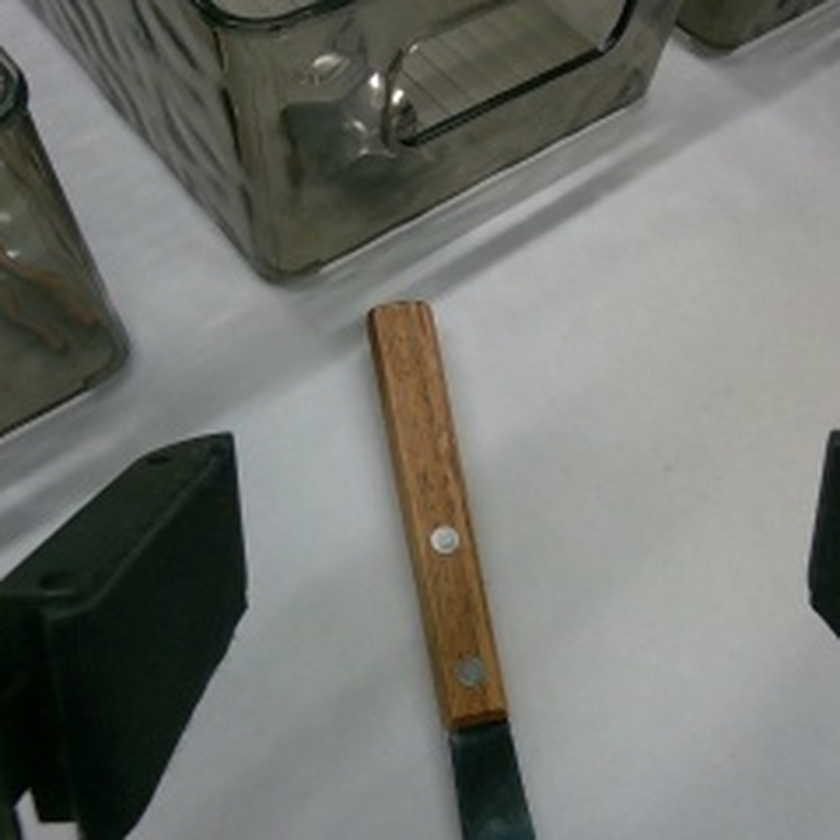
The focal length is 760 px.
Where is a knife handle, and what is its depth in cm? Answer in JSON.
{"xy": [400, 323], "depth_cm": 18.5}
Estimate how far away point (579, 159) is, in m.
0.24
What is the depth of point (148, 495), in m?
0.08
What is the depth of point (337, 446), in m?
0.18
